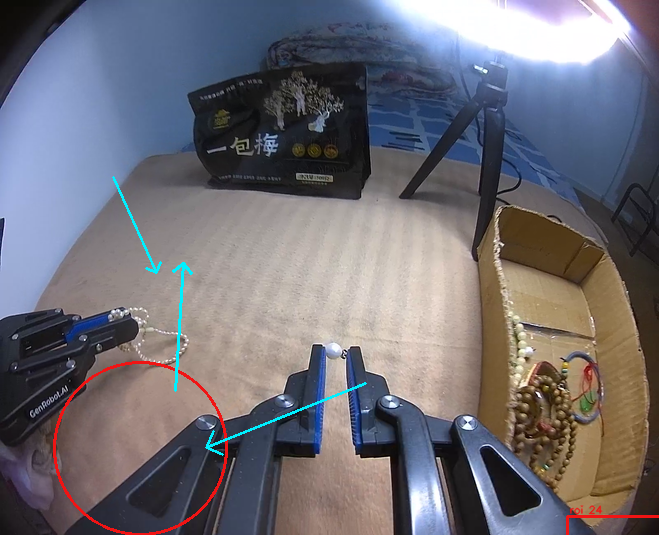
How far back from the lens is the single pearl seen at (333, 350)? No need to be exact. 0.12 m
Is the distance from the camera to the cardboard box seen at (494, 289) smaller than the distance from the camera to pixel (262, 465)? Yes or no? no
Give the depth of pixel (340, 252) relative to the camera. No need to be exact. 0.24 m
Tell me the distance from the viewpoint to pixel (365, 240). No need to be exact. 0.25 m
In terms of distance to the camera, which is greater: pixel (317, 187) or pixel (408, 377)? pixel (317, 187)
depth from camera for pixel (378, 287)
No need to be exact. 0.22 m
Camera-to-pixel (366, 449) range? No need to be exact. 0.06 m
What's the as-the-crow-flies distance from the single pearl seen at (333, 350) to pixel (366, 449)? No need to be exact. 0.06 m
